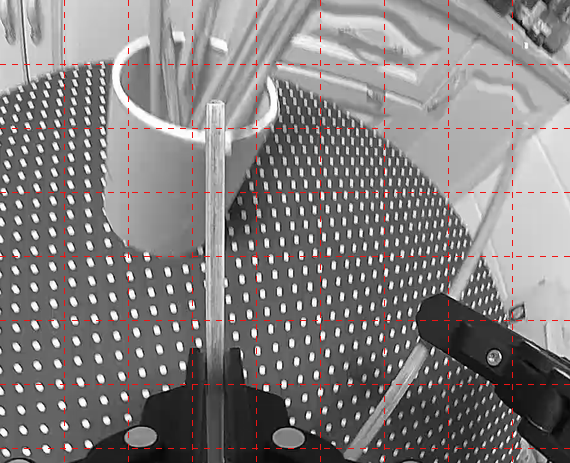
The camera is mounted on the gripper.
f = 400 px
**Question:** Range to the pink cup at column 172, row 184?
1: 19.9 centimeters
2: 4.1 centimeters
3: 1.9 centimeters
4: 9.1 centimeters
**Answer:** 1

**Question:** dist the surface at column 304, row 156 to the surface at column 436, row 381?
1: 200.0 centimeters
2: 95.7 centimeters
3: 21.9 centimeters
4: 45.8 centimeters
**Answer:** 3

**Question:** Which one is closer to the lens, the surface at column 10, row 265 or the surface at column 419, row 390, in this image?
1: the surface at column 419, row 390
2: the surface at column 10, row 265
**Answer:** 2

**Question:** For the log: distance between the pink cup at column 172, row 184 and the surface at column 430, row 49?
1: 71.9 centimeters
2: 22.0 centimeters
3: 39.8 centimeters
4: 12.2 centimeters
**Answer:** 1

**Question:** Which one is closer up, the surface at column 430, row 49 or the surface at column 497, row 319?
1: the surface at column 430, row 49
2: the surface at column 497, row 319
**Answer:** 2

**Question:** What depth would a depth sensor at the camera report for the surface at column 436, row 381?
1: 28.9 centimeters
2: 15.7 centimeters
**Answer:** 1

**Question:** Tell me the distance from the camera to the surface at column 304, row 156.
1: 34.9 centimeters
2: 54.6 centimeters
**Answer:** 1

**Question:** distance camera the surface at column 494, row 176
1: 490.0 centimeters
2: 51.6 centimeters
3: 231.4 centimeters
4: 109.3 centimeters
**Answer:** 4

